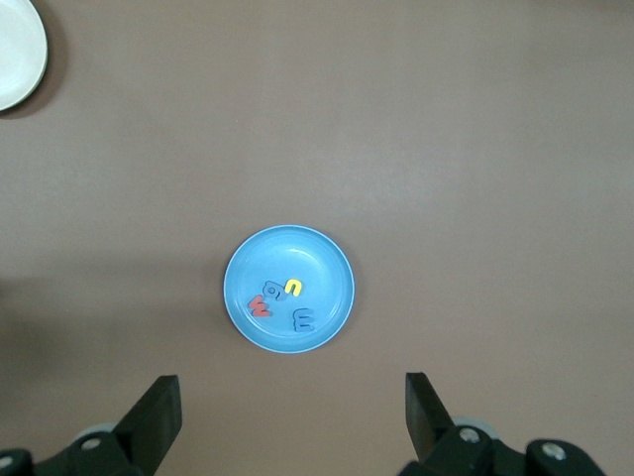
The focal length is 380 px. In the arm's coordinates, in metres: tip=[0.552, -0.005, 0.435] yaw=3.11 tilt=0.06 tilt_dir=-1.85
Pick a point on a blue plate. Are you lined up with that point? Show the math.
Blue plate: at (317, 264)
Where the gripper would land: (305, 261)
Error right in the image ≈ 0.018 m
Error up in the image ≈ -0.004 m
Image right, in the arm's axes = (cos(yaw), sin(yaw)) = (cos(3.11), sin(3.11)) = (-1.000, 0.032)
Image up, in the arm's axes = (-sin(yaw), cos(yaw)) = (-0.032, -1.000)
Move = error right × image right + error up × image up = 0.018 × (-1.000, 0.032) + (-0.004) × (-0.032, -1.000) = (-0.018, 0.005) m
Goal = tip + move = (0.552, -0.005) + (-0.018, 0.005) = (0.534, 0.000) m
Length of the move = √((-0.018)² + 0.005²) = 0.019 m
Lined up (within 0.02 m)? 0.019 < 0.02, so yes
